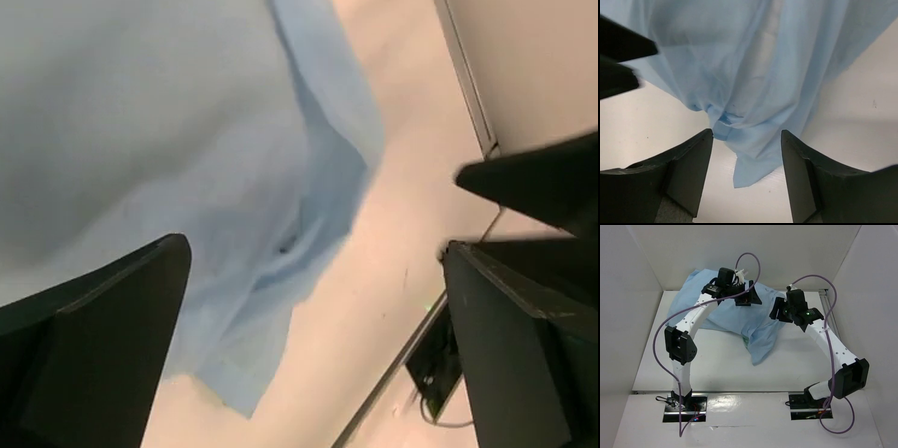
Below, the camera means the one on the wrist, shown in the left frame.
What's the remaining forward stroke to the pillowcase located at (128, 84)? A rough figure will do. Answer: ~7 inches
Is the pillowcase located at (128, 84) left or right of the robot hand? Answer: Left
